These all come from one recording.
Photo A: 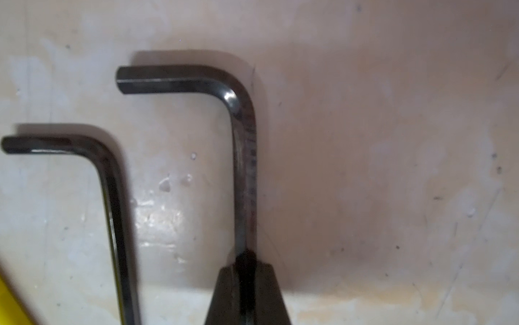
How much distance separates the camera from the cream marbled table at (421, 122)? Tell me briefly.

It's about 8.8 cm away.

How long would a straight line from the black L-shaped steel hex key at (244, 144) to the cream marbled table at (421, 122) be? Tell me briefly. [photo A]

Around 6.2 cm, point to point.

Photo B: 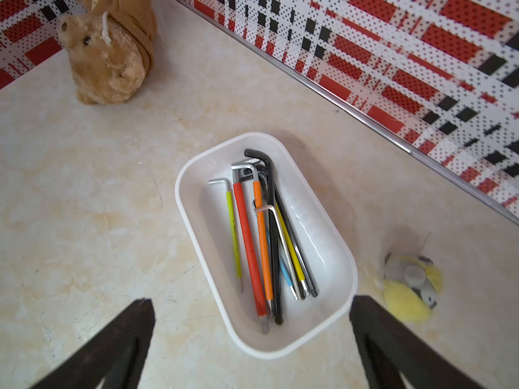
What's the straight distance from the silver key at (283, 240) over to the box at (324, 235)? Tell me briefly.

About 5.9 cm.

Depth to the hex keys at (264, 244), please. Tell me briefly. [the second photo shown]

31.7 cm, roughly.

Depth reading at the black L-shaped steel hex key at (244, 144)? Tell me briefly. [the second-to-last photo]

Estimated at 8.3 cm.

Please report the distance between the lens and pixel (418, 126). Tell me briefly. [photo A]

8.9 cm from the camera.

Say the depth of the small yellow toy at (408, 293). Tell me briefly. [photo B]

That's 28.2 cm.

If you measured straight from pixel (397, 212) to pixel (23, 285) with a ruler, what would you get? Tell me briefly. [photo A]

Estimated: 15.3 cm.

